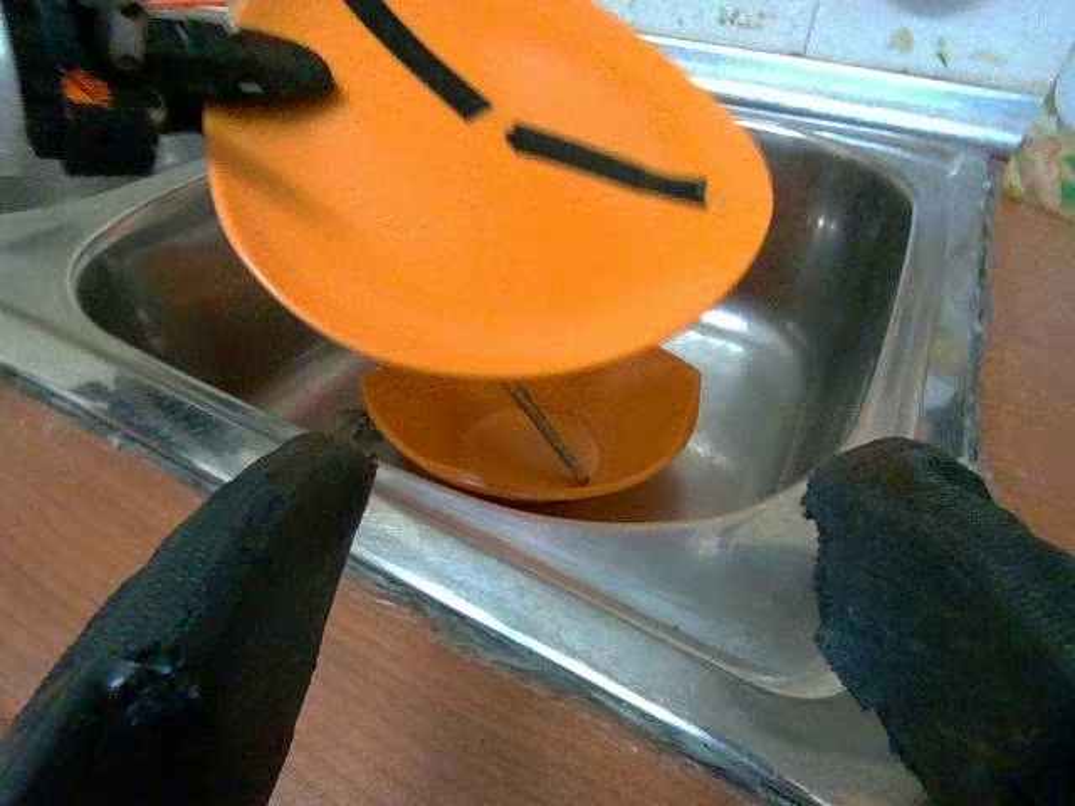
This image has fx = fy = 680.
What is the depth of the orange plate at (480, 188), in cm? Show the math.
Real size: about 21.7 cm
Edge pixels: (212, 188), (770, 188)
Size in the image = 770 - 212 = 558 px
Depth = focal length * real size / size in the image = 680 * 21.7 / 558 = 26.4 cm
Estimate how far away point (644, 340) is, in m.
0.24
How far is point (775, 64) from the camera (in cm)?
49.2
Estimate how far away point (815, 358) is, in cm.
44.4
